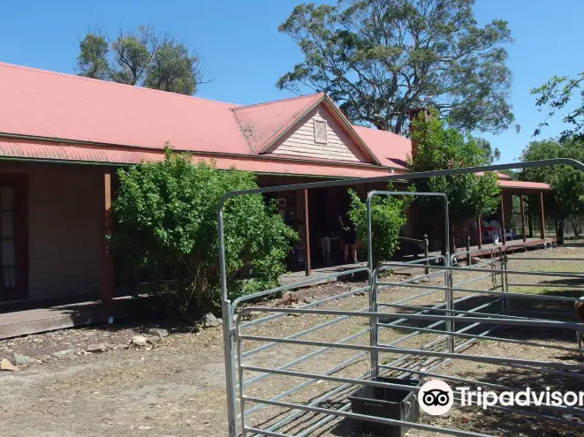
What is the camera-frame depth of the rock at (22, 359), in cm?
793.4
